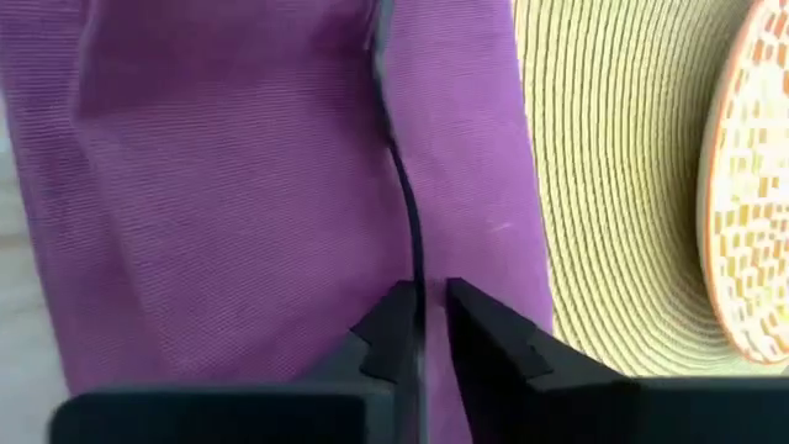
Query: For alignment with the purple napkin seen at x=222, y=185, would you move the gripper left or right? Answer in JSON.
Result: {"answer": "left"}
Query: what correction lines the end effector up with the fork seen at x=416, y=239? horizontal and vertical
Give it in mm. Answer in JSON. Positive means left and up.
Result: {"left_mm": 5, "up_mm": 14}
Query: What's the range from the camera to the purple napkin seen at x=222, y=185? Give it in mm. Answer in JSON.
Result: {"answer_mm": 92}
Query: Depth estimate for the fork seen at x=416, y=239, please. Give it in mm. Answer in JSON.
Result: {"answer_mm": 111}
